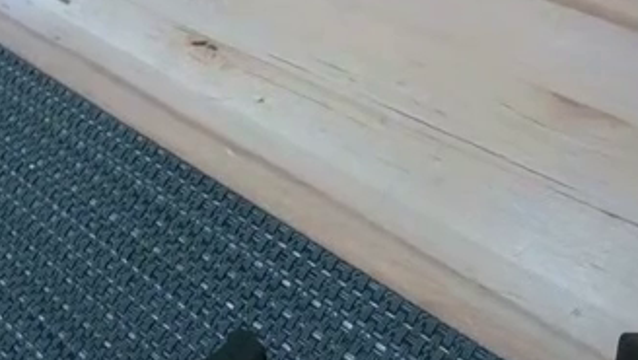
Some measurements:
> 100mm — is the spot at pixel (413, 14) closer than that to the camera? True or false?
False
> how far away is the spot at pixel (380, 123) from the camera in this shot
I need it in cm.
Around 17.4cm
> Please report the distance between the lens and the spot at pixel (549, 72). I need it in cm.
Around 16.0cm
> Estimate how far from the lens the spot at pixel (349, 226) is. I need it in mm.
Around 164mm
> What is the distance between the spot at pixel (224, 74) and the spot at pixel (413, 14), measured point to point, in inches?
Around 2.4in
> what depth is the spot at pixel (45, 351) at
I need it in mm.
Around 185mm
